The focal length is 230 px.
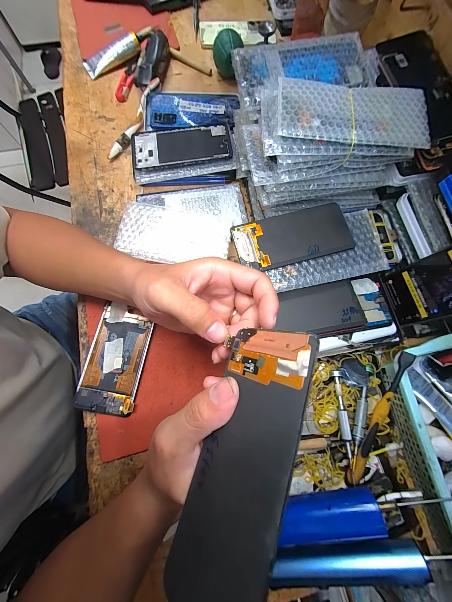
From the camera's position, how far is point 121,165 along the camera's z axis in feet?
1.278

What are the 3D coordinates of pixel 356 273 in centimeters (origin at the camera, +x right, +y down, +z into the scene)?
(17.3, -3.6, 30.0)

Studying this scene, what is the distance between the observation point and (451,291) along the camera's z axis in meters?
0.256

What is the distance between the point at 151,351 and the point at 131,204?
224 mm

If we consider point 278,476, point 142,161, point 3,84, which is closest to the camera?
point 278,476

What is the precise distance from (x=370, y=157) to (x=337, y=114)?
0.060 m

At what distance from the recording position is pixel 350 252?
301 millimetres

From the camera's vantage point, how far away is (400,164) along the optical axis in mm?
290

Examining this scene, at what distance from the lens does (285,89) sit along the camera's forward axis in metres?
0.255

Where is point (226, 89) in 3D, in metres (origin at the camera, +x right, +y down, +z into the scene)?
(0.001, -0.410, 0.439)

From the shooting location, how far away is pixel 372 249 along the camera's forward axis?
0.995ft

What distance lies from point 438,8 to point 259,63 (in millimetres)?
253

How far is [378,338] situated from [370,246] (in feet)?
0.405

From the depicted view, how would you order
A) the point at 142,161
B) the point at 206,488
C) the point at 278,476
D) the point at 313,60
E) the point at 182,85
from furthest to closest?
the point at 182,85 → the point at 142,161 → the point at 313,60 → the point at 206,488 → the point at 278,476

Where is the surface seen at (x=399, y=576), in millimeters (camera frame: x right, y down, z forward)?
(159, 253, 208)

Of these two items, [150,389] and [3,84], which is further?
[3,84]

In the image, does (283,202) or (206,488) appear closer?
(206,488)

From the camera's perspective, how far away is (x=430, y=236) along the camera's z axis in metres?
0.284

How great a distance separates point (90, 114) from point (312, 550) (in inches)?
27.79

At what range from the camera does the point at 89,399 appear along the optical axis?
0.283m

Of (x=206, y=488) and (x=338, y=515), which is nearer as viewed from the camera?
(x=206, y=488)

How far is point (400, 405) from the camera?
275 mm

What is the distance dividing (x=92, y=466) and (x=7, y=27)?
1.968 m
